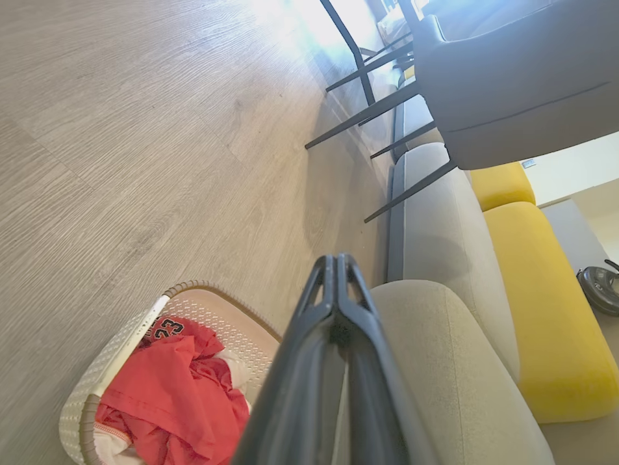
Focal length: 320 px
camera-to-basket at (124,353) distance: 13 inches
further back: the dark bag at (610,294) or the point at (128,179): the dark bag at (610,294)
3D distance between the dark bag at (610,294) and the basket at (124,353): 92 inches
